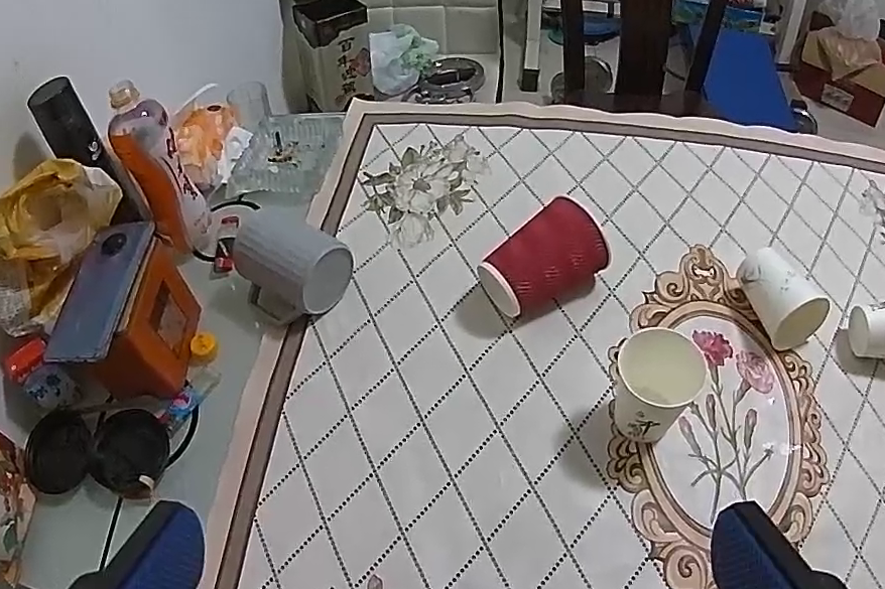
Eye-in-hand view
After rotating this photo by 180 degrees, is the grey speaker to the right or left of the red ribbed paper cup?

right

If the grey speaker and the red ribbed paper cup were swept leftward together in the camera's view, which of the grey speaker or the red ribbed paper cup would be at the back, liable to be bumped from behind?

the red ribbed paper cup

